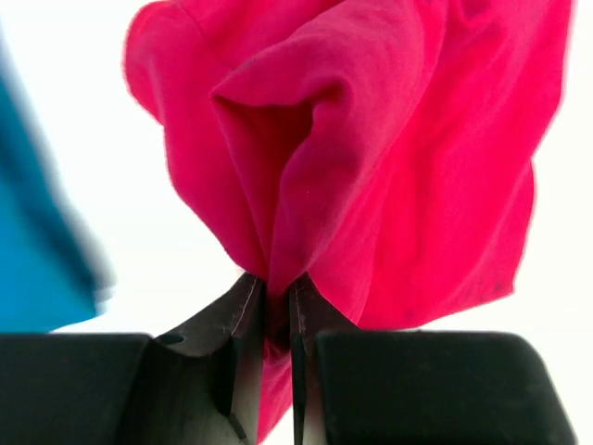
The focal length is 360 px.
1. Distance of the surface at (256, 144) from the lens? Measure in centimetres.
12.6
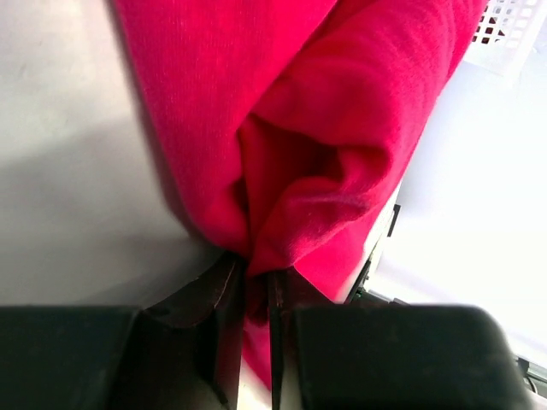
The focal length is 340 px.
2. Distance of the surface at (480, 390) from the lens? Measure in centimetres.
2.9
